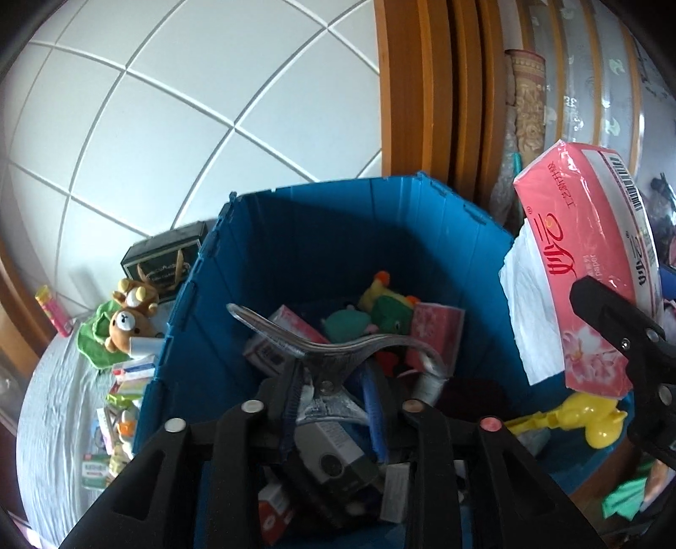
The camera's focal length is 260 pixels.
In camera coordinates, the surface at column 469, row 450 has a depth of 62 millimeters.
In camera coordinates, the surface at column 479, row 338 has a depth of 348 millimeters.
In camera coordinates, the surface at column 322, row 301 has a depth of 626 millimeters.
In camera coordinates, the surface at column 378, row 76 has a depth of 609 millimeters.
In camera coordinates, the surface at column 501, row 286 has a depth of 295 millimeters.
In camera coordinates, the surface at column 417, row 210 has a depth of 508 millimeters.
